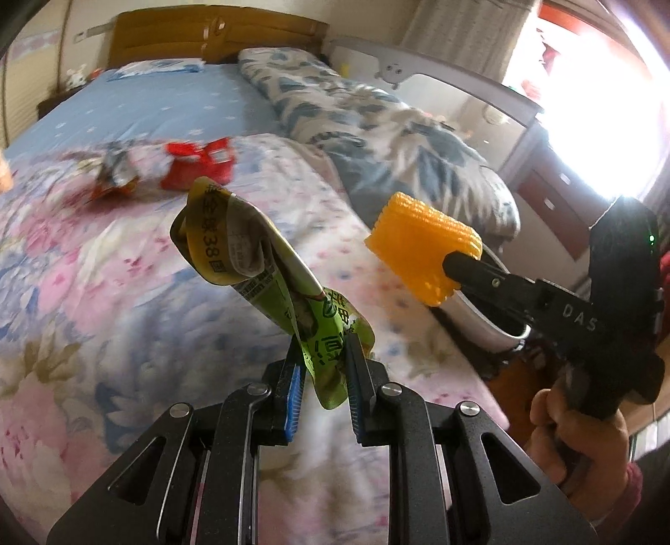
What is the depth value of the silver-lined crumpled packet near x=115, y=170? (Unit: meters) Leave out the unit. 0.189
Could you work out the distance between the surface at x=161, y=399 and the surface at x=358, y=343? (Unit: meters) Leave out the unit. 0.120
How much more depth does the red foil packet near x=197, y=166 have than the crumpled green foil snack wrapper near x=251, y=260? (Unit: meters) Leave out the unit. 0.123
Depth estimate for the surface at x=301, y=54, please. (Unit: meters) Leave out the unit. 1.400
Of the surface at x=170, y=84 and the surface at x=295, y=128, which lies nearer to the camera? surface at x=295, y=128
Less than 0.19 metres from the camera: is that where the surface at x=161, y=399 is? yes
